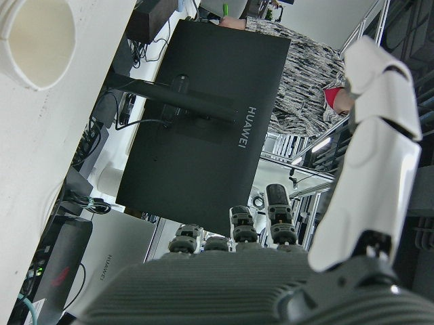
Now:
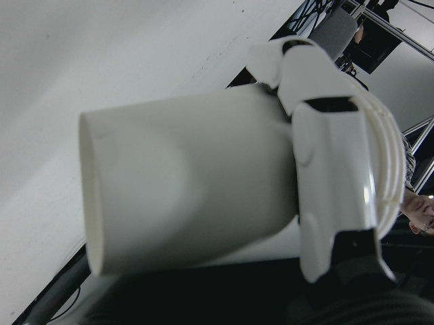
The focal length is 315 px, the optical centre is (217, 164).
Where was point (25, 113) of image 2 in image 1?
out of view
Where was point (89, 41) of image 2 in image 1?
out of view
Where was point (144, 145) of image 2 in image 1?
out of view
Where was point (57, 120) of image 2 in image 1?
out of view
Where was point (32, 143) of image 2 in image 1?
out of view
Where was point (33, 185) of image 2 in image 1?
out of view
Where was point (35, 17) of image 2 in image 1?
out of view
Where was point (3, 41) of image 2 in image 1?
out of view
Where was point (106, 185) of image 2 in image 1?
out of view
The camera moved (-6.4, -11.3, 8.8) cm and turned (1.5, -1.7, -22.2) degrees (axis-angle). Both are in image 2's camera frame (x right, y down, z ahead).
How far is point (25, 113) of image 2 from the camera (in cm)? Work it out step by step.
Match in image 1: out of view, so can't triangulate
Estimated depth ≈ 24.8 cm
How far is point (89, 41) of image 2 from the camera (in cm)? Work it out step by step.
Match in image 1: out of view, so can't triangulate
Estimated depth ≈ 25.3 cm
